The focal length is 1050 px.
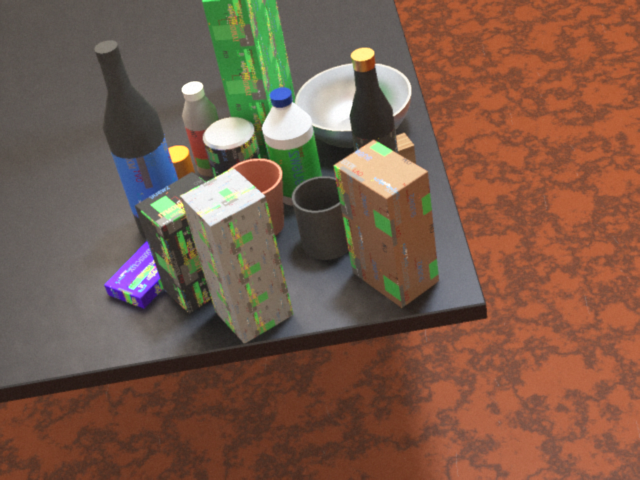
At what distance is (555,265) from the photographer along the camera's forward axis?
231.6cm

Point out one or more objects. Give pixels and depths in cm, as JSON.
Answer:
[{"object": "bottle", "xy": [133, 133], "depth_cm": 138.8}]

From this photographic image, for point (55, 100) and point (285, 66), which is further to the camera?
point (55, 100)

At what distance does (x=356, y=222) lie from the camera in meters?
1.315

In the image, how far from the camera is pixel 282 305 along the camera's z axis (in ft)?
4.399

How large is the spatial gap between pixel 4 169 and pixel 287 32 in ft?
1.810

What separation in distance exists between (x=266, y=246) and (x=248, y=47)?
324 millimetres

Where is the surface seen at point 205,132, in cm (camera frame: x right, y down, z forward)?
(-16.3, -15.3, 150.3)

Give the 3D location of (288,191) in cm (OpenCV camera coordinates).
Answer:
(-4.5, -6.9, 150.9)

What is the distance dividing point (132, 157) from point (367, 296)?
365mm

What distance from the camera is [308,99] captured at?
164.4cm

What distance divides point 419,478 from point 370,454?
11.0 centimetres

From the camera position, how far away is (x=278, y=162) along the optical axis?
1.478m

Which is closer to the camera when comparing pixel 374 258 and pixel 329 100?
pixel 374 258

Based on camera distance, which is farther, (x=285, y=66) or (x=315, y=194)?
(x=285, y=66)

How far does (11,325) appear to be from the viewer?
142.7 cm

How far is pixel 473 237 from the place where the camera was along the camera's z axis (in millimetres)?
2422

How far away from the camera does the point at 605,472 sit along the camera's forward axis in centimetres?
191.0
